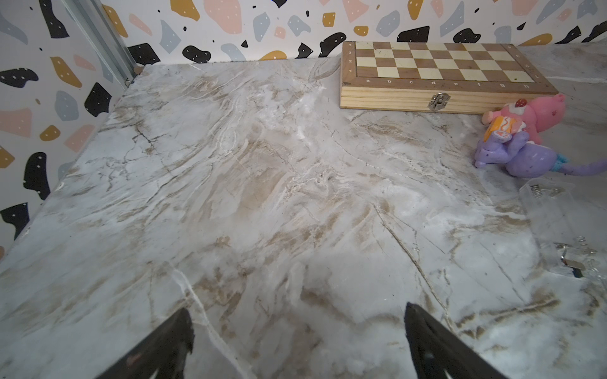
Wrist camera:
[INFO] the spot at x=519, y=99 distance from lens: 22.5 centimetres
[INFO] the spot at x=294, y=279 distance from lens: 16.5 centimetres
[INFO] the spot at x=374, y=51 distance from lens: 30.2 centimetres
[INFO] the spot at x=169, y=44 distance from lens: 36.2 centimetres
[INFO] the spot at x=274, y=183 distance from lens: 21.9 centimetres
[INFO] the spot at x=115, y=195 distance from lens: 21.8 centimetres
